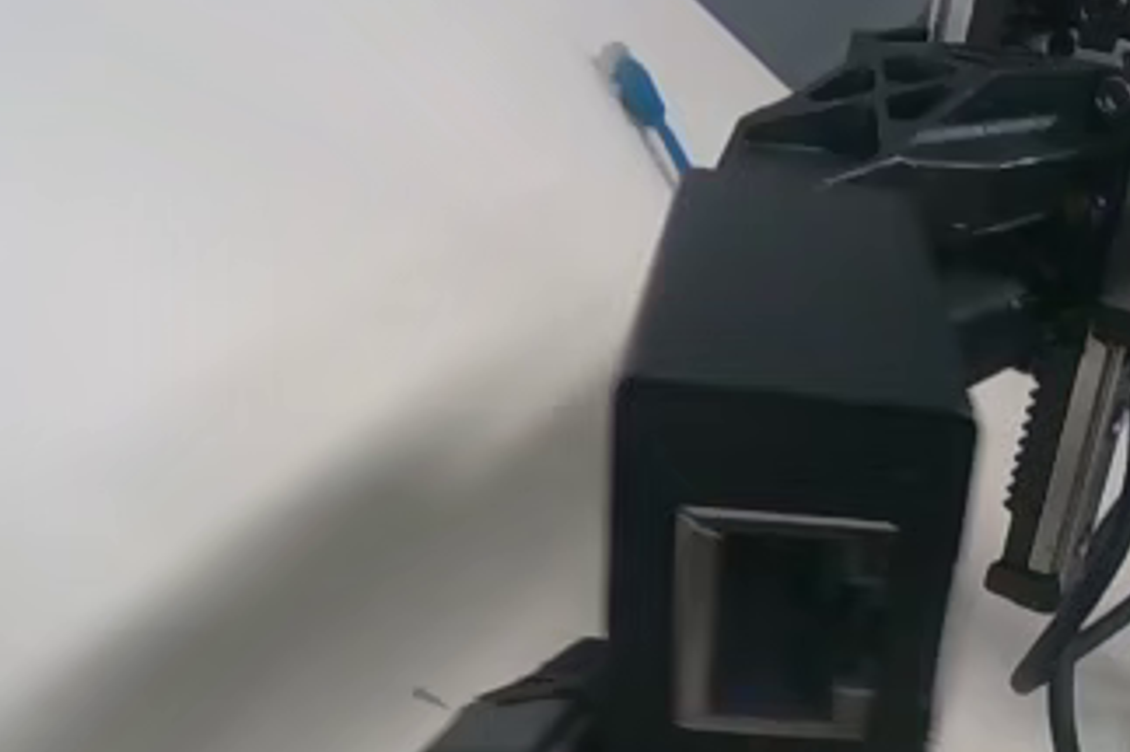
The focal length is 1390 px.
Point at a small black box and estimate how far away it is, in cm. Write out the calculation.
Location: (795, 431)
Opposite edges: (612, 648), (937, 665)
Apparent size = √((937 − 612)² + (665 − 648)²) = 325 px
True size ≈ 1.8 cm
Depth = focal length × true size / apparent size = 1390 × 1.8 / 325 = 7.7 cm
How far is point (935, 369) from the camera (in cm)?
8.0
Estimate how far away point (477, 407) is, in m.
0.28
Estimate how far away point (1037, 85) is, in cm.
15.5
